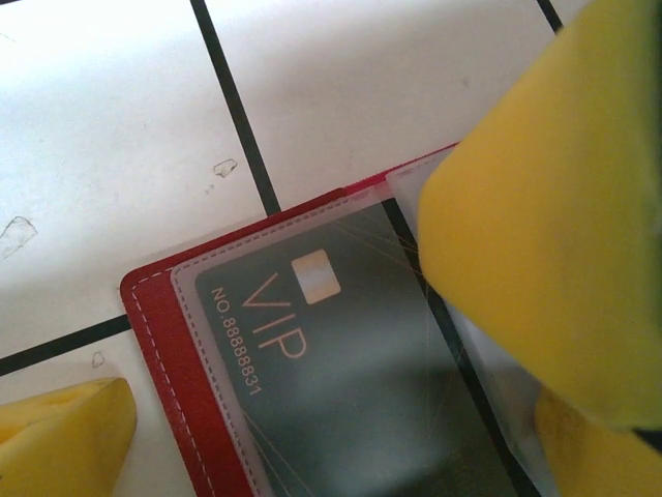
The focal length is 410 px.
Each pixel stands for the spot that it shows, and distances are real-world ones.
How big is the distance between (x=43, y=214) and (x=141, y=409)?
2.18 inches

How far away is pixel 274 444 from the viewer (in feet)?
0.289

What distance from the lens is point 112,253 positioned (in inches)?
4.04

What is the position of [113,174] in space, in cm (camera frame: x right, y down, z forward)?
(-5.7, -2.0, 10.7)

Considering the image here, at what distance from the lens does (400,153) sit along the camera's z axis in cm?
11.2

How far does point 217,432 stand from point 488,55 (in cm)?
12.5

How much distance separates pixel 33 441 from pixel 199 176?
0.221 ft

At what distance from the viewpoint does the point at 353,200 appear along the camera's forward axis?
0.330 ft

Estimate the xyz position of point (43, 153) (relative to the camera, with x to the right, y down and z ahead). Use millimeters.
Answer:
(-75, -26, 107)

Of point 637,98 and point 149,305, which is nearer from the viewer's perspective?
point 637,98

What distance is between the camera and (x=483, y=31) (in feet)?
0.400

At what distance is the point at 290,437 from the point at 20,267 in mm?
78

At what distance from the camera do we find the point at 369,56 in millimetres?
118

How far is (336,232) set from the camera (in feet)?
0.318

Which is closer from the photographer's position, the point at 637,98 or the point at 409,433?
the point at 637,98

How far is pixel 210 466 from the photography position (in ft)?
0.291

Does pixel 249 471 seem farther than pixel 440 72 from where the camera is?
No

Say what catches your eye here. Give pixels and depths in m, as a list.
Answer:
- red card holder [156,342]: 0.090 m
- tiled table [103,124]: 0.110 m
